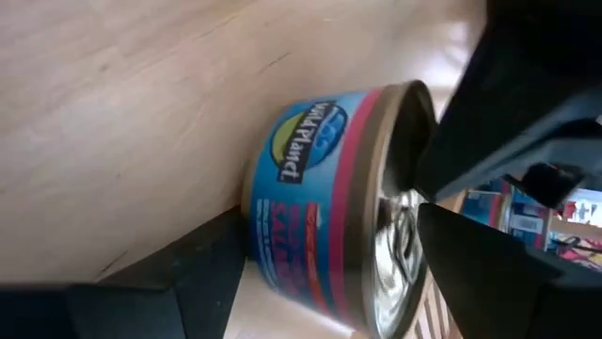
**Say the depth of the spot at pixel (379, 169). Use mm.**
76 millimeters.

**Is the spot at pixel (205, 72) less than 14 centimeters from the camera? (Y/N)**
Y.

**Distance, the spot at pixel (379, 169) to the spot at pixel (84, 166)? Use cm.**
6.5 centimeters.

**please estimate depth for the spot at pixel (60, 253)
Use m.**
0.059 meters.

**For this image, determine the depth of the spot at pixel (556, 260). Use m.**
0.066 meters.

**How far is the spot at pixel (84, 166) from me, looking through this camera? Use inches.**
2.4 inches.

